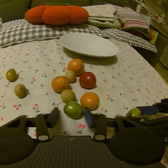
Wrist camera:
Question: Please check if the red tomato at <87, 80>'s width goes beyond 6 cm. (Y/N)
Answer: N.

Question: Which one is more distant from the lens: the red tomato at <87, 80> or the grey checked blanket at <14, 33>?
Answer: grey checked blanket

